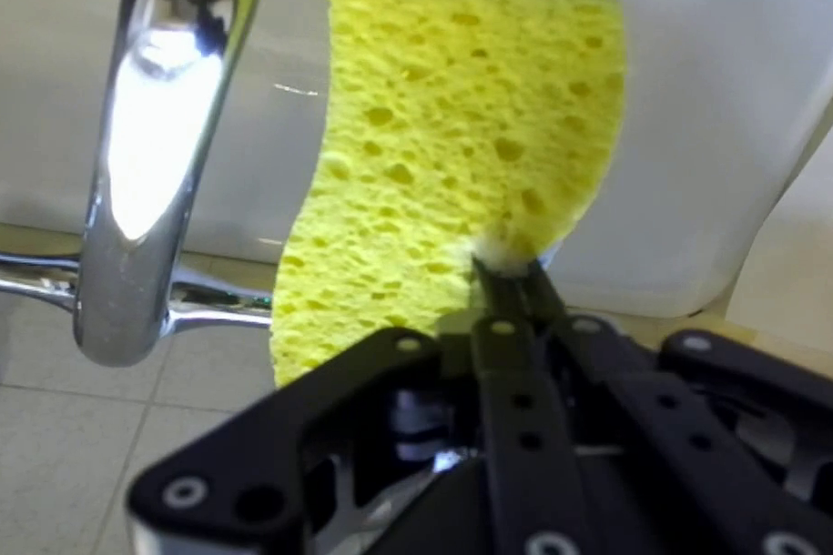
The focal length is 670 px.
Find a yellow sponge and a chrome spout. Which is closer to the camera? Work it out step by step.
Yellow sponge: at (459, 127), depth ≈ 14.0 cm
Chrome spout: at (157, 127), depth ≈ 16.4 cm
Comparison: 14.0 < 16.4
Answer: yellow sponge
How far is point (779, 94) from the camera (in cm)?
42.1
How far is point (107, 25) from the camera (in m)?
0.50
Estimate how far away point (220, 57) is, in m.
0.15
